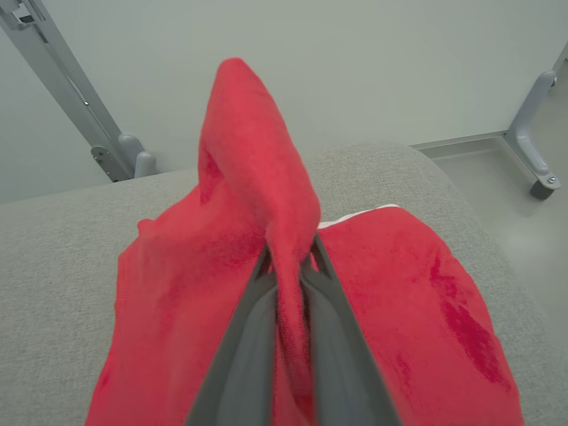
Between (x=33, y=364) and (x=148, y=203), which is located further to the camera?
(x=148, y=203)

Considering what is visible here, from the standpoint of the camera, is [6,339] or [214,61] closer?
[6,339]

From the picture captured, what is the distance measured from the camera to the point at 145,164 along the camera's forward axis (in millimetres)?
675

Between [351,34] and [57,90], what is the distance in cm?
55.6

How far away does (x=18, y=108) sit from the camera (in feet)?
1.720

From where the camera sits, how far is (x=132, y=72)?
52.4 centimetres

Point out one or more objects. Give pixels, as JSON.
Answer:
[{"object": "garment", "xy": [170, 284]}]

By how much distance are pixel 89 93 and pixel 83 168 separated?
0.622ft

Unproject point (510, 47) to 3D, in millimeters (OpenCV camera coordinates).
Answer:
(457, -334, 569)

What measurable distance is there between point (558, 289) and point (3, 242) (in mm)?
981

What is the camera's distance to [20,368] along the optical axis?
0.679 feet

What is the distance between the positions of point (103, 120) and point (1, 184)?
1.015 feet

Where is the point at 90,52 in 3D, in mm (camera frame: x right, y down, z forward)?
(-335, -277, 488)

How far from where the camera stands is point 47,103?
0.531 meters

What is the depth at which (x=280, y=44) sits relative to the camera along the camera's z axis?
533 mm

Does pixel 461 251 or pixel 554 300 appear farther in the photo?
pixel 554 300

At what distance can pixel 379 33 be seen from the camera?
544 millimetres

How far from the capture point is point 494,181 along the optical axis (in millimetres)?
816
